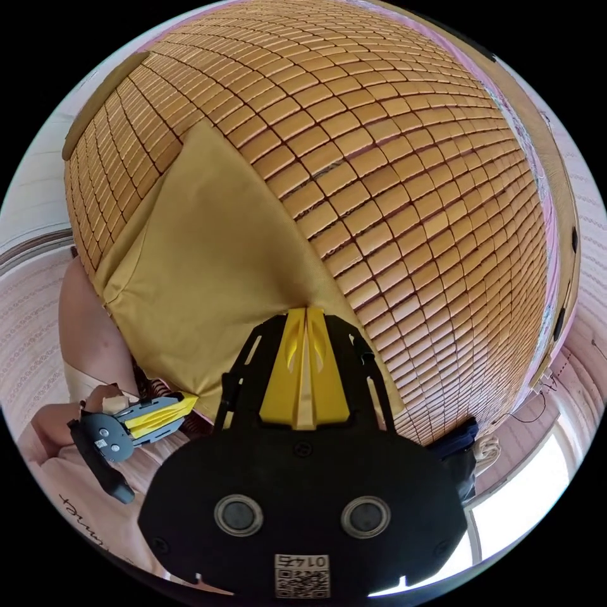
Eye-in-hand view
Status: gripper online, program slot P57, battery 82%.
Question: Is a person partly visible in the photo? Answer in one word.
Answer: Yes

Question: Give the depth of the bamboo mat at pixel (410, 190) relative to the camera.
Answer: 4.8 in.

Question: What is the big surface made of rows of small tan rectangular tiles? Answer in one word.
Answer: Mat

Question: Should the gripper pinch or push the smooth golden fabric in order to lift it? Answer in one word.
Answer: Pinch

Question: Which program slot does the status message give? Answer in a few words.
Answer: Program slot P57

